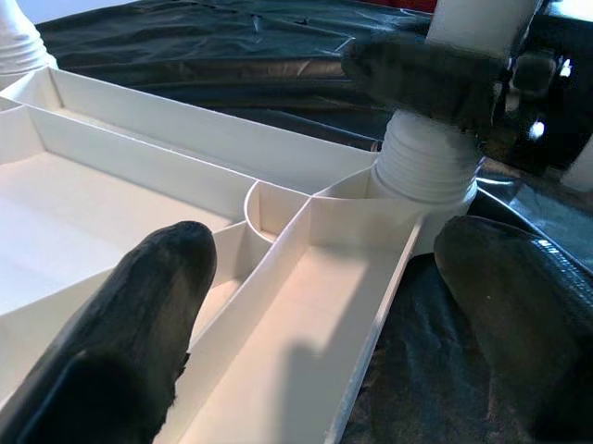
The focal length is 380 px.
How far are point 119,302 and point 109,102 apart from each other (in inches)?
10.59

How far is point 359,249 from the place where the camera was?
20.1 centimetres

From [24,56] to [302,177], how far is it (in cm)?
21.5

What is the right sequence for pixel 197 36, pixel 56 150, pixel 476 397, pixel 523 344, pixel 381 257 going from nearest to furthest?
1. pixel 523 344
2. pixel 476 397
3. pixel 381 257
4. pixel 56 150
5. pixel 197 36

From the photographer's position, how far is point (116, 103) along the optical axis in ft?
0.920

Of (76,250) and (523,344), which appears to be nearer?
(523,344)

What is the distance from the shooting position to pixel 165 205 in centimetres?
22.1

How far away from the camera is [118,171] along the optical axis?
0.785 ft

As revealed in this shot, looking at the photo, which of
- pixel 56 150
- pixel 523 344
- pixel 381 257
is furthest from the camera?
pixel 56 150

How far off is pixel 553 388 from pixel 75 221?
8.81 inches

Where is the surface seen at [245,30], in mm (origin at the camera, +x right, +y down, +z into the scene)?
(-82, -271, 541)

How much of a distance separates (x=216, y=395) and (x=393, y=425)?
6.7 cm

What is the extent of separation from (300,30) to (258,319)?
1.679 feet

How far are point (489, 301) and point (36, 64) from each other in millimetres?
328

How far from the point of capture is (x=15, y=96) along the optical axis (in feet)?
0.868

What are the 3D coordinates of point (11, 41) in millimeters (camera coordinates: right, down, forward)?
(-199, -121, 256)

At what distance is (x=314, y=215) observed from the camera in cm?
19.4

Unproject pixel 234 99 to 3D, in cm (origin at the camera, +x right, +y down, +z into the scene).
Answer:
(-6.4, -11.3, 35.7)

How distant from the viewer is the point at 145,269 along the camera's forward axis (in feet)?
0.227

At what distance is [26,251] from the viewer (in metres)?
0.187

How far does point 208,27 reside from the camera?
546mm

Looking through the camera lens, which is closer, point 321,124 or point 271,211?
point 271,211

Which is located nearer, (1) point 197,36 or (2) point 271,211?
(2) point 271,211
